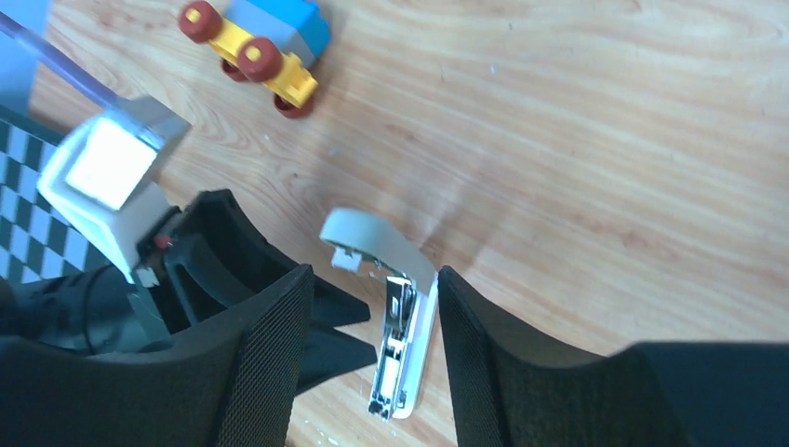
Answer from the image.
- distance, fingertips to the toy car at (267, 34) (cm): 20.5
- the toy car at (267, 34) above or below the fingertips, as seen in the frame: above
